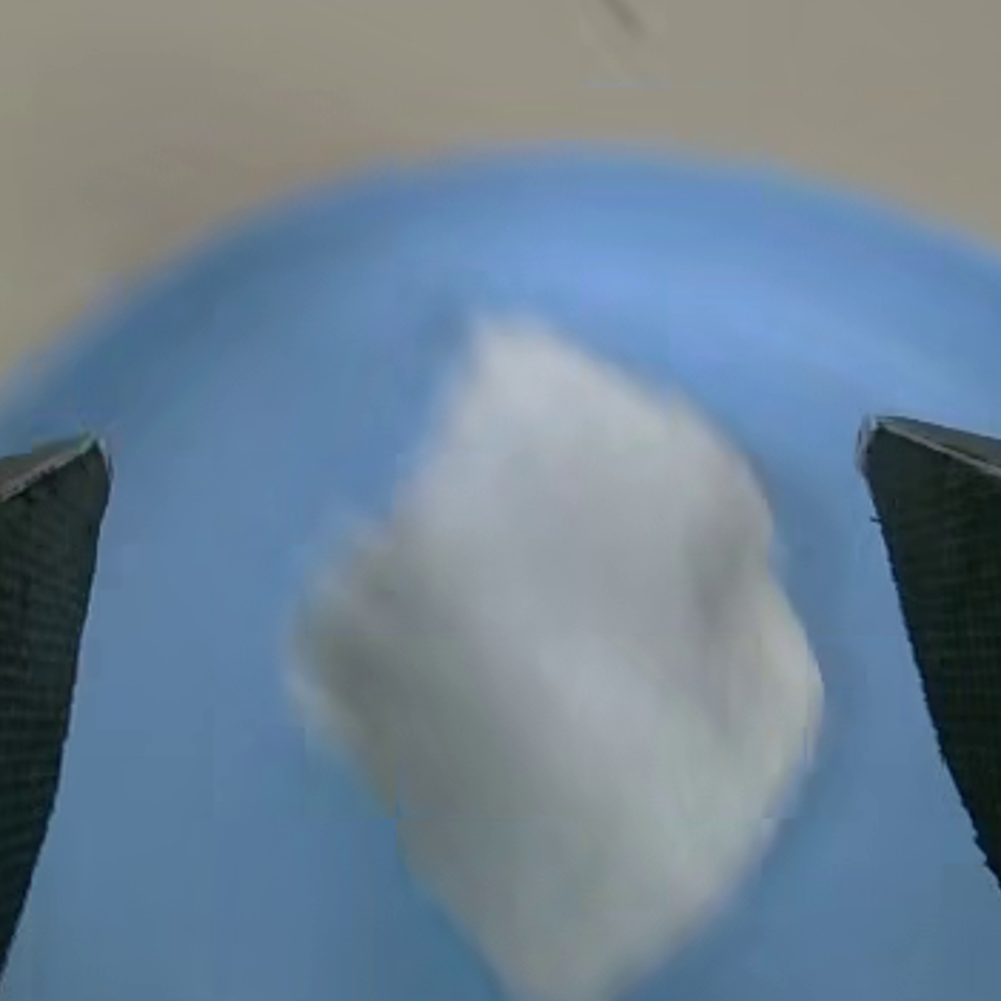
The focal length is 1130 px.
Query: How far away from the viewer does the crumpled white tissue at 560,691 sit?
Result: about 12.4cm
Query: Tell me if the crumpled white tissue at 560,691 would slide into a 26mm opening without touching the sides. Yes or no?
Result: no
